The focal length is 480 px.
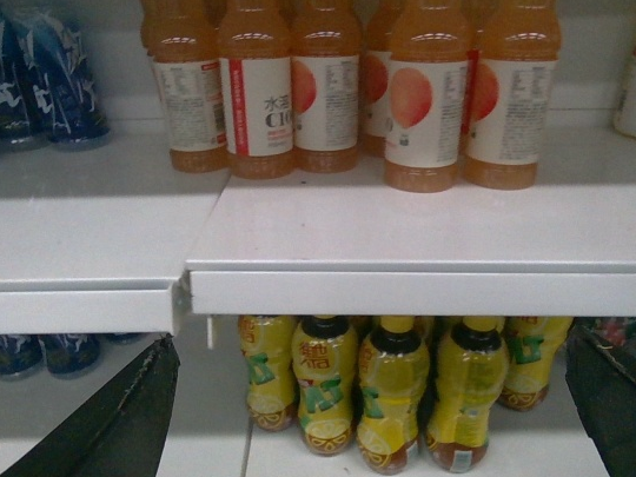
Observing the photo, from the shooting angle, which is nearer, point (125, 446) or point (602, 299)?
point (125, 446)

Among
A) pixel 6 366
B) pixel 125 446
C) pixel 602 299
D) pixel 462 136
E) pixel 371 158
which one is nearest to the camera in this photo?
pixel 125 446

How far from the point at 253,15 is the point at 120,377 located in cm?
37.2

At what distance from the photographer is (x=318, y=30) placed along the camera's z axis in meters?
0.405

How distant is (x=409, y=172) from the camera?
1.300ft

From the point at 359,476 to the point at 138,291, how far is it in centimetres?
33.6

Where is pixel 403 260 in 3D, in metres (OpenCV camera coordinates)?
(0.055, 0.015, 0.306)

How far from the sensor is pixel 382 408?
1.467 ft

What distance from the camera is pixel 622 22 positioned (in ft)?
1.730

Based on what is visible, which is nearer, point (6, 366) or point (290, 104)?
point (290, 104)

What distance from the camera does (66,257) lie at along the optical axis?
336mm

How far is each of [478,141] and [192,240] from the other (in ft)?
0.817

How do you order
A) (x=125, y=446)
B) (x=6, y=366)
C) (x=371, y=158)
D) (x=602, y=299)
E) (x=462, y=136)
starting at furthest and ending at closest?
(x=6, y=366) > (x=371, y=158) > (x=462, y=136) > (x=602, y=299) > (x=125, y=446)

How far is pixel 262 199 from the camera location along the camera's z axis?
1.312ft

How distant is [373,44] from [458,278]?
0.259 metres

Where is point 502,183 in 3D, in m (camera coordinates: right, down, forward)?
(0.157, -0.047, 0.403)

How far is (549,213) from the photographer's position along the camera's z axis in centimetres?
36.4

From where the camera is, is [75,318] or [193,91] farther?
[193,91]

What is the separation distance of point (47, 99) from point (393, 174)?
38.7cm

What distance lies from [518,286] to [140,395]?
27.2 cm

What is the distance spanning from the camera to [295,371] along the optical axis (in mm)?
476

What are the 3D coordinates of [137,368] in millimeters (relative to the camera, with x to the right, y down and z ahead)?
(-33, 24, 86)

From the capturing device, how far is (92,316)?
308 mm
